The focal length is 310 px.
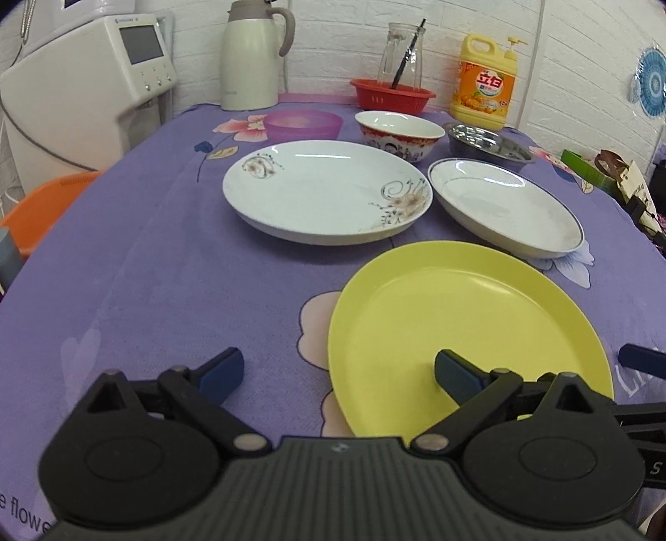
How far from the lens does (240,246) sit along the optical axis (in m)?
0.225

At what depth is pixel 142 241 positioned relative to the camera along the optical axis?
0.221m

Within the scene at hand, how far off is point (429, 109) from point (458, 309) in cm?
67.3

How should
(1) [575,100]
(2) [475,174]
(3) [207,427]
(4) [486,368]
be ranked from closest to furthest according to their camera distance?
1. (3) [207,427]
2. (4) [486,368]
3. (2) [475,174]
4. (1) [575,100]

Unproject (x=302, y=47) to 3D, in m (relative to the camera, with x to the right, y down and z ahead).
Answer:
(-0.098, -0.548, 0.590)

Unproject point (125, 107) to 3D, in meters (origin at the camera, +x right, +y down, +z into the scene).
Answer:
(-0.426, -0.329, 0.425)

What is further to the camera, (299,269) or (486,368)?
(299,269)

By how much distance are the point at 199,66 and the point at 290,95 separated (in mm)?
256

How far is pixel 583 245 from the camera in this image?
28.6 centimetres

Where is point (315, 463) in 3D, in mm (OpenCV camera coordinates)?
(-5, 37, 53)

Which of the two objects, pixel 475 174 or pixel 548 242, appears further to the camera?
pixel 475 174

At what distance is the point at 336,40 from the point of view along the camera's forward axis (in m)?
0.585

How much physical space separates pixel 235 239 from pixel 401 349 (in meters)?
0.150

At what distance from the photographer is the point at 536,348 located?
0.175 meters

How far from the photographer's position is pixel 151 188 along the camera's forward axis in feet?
0.943

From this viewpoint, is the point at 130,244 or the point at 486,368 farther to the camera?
the point at 130,244

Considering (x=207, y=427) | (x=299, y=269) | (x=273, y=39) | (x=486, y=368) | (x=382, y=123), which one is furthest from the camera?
(x=273, y=39)

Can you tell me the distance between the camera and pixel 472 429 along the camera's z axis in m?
0.064

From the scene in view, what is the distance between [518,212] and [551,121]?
0.747m

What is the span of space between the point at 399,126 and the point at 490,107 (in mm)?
405

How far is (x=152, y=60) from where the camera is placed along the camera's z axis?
0.455 meters

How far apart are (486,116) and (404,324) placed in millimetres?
679

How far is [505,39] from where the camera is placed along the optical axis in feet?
1.854
